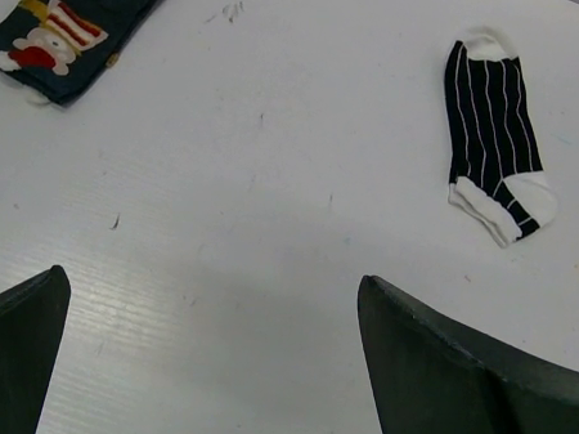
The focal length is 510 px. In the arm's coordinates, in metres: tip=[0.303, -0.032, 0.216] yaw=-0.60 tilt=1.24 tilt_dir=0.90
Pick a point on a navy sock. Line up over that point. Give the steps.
Navy sock: at (99, 3)
Spot straight below the gripper: (159, 354)
Error right in the picture ≈ -0.067 m
Error up in the picture ≈ 0.269 m
Picture right, in the arm's axes = (cos(yaw), sin(yaw)) = (cos(-0.60), sin(-0.60)) = (0.825, -0.565)
Picture up, in the arm's axes = (-sin(yaw), cos(yaw)) = (0.565, 0.825)
Move = error right · picture right + error up · picture up = -0.067 · (0.825, -0.565) + 0.269 · (0.565, 0.825) = (0.097, 0.260) m
Target = tip + move = (0.303, -0.032) + (0.097, 0.260) = (0.400, 0.228) m
Distance to move = √(0.097² + 0.260²) = 0.278 m
Lined up before moving (within 0.02 m)? 0.278 ≥ 0.02, so no
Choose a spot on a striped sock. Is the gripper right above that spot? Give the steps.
Striped sock: at (494, 142)
Spot straight below the gripper: (159, 354)
Error right in the picture ≈ 0.277 m
Error up in the picture ≈ 0.186 m
Picture right, in the arm's axes = (cos(yaw), sin(yaw)) = (cos(-0.60), sin(-0.60)) = (0.825, -0.565)
Picture up, in the arm's axes = (-sin(yaw), cos(yaw)) = (0.565, 0.825)
Move = error right · picture right + error up · picture up = 0.277 · (0.825, -0.565) + 0.186 · (0.565, 0.825) = (0.334, -0.003) m
Target = tip + move = (0.303, -0.032) + (0.334, -0.003) = (0.637, -0.035) m
Distance to move = √(0.334² + (-0.003)²) = 0.334 m
Lined up (within 0.02 m)? 0.334 ≥ 0.02, so no
